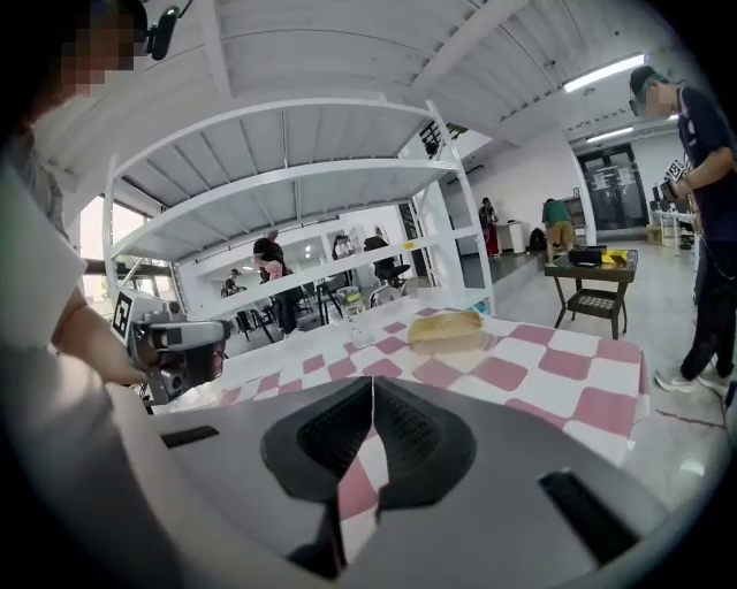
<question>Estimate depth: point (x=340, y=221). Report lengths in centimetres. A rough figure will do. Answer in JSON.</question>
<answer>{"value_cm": 630}</answer>
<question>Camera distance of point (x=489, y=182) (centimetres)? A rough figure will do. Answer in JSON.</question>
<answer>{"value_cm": 344}</answer>
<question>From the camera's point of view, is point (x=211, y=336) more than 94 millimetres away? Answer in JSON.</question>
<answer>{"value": true}</answer>
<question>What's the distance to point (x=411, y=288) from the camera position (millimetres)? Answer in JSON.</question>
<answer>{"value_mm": 1629}</answer>
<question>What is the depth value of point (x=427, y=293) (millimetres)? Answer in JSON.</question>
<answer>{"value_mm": 1398}</answer>
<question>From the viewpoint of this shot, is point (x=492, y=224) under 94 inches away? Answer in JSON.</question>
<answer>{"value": false}</answer>
